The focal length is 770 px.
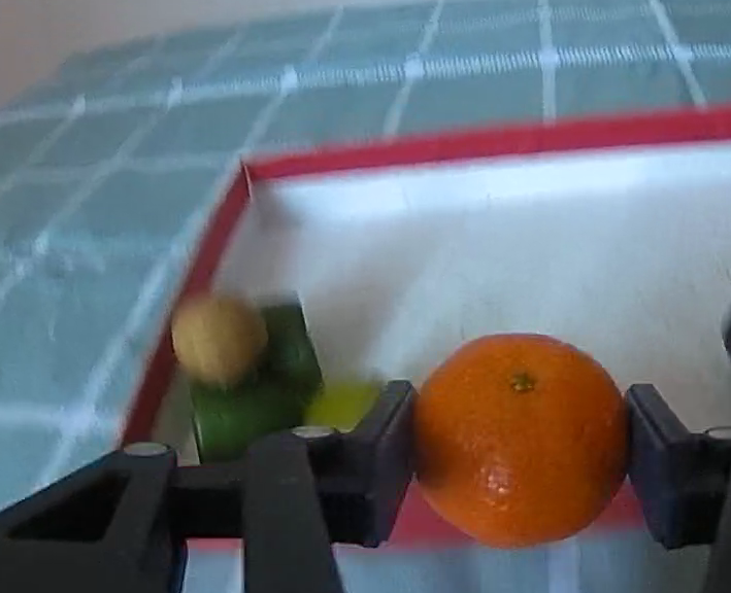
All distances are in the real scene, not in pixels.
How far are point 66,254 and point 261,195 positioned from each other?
0.12 meters

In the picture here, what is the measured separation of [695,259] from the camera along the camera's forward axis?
28.2 cm

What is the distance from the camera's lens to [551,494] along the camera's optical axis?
0.407ft

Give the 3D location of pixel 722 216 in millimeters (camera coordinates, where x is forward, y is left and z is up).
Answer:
(299, -150, 32)

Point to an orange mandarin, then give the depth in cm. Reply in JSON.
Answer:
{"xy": [520, 452], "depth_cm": 12.4}

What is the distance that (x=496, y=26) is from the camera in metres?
0.56

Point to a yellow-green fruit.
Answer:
[341, 403]

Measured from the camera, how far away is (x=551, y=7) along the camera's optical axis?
0.57 meters

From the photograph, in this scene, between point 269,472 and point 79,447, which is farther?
point 79,447

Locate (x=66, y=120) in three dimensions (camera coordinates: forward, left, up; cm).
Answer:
(55.6, 23.6, 12.8)

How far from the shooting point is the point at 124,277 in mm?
357

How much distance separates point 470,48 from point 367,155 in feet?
0.72

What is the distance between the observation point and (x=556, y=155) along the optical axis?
32.9 cm

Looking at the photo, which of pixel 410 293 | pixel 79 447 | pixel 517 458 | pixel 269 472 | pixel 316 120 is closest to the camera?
pixel 269 472

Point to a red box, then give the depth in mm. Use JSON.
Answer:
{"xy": [545, 143], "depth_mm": 329}

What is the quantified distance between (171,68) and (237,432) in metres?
0.46

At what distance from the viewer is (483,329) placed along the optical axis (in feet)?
0.90

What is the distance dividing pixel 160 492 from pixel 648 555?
0.481 feet

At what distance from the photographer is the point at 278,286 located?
0.32 m

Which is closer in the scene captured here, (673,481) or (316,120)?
(673,481)

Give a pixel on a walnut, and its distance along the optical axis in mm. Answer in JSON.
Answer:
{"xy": [218, 339], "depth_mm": 223}
